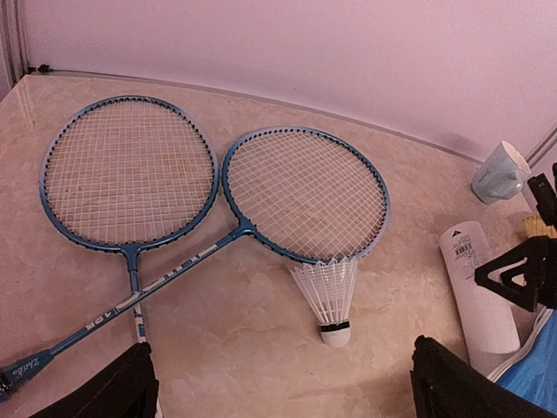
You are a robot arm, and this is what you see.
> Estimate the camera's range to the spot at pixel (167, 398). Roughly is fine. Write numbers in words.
nineteen centimetres
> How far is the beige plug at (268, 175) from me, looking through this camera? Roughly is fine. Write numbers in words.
not in this picture
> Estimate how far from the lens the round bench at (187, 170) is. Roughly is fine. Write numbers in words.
round bench not visible
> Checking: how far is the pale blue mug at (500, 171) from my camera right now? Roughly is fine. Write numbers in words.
forty-five centimetres
